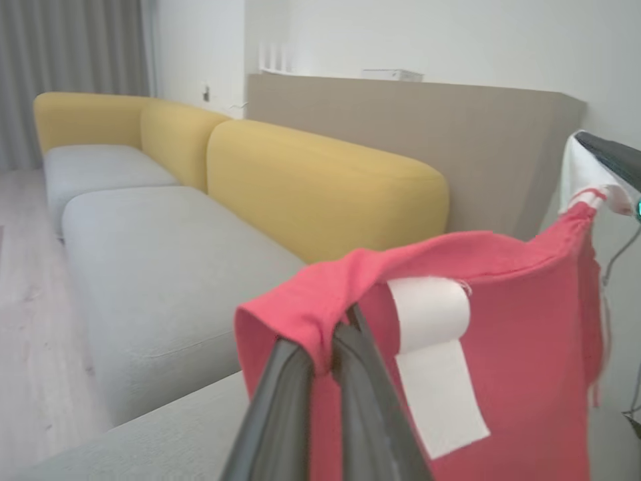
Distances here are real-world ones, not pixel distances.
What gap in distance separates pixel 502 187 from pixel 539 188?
0.096m

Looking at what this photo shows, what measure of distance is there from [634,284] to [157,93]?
11.420 feet

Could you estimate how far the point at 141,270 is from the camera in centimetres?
83.1

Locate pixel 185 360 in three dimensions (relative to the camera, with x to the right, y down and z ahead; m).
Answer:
(-0.267, 0.237, 0.630)

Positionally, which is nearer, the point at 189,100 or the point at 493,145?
the point at 493,145

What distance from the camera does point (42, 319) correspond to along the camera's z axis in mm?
1135

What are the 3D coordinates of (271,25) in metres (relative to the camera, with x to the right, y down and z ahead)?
(-0.264, -1.155, 1.776)

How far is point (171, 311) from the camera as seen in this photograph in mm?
697

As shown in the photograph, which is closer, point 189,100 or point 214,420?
point 214,420

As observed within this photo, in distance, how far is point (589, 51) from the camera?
2.858ft

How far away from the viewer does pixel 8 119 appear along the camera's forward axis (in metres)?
2.651

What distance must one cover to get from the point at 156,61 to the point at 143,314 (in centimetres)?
295.8

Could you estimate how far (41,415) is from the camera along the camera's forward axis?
2.637 ft

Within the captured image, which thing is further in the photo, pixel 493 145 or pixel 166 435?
pixel 493 145

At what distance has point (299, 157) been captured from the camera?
1.078m

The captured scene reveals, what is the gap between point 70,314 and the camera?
117.8 centimetres

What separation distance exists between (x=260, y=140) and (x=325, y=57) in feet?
2.327
